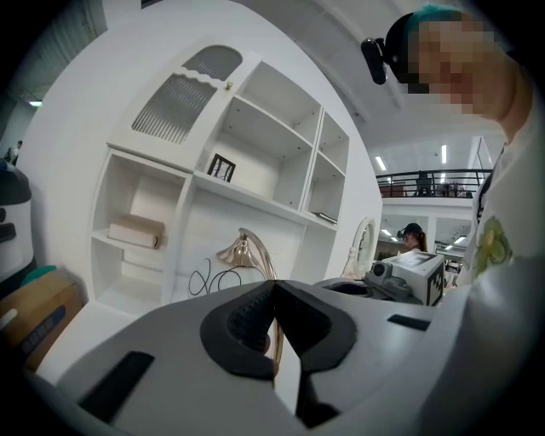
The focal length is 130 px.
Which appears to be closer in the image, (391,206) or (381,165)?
(391,206)

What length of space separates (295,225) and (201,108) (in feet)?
2.44

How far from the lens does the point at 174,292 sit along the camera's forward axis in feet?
1.54

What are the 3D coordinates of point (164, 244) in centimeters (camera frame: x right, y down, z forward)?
(-47.2, 12.1, 46.0)

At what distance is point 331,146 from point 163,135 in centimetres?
94.3

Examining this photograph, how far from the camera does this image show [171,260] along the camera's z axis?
0.33 meters

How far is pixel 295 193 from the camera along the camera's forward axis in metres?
0.55

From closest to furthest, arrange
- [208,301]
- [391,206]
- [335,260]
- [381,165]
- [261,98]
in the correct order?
[208,301]
[261,98]
[335,260]
[391,206]
[381,165]

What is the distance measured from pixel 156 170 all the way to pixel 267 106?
2.355ft

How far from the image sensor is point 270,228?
0.72m

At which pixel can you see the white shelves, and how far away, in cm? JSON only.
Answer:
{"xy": [264, 136], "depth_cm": 54.7}

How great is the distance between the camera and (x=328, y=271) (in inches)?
25.34

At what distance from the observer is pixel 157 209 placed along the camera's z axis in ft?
1.45

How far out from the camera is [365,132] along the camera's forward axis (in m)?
3.43

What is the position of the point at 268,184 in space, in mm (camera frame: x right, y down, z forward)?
(-22, -183, 697)

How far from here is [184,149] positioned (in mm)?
287

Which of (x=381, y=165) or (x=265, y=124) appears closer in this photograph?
(x=265, y=124)

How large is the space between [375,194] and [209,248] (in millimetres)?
2104
